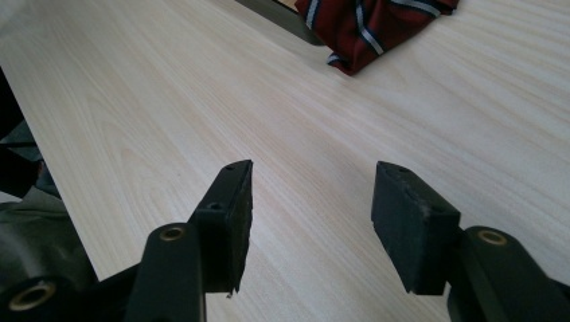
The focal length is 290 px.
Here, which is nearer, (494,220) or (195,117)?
(494,220)

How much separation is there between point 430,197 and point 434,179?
9.3 cm

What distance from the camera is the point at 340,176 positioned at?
0.572 ft

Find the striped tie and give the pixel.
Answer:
(375, 26)

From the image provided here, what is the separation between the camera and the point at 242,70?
225mm

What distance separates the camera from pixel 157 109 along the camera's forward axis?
0.798ft

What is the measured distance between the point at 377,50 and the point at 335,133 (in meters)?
0.056

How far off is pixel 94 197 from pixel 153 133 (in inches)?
2.83

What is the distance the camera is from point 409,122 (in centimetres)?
17.0

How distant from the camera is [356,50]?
0.576 ft

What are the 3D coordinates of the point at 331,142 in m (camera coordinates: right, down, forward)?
(0.029, -0.011, 0.183)

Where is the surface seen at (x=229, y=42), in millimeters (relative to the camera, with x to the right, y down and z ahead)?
(-45, -97, 239)

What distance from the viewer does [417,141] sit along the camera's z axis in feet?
0.543

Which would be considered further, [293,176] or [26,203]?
[26,203]

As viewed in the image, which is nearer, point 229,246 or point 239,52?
point 229,246

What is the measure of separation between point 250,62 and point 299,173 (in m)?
0.100

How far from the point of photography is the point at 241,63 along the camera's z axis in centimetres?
22.8

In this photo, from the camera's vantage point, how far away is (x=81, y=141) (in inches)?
10.41
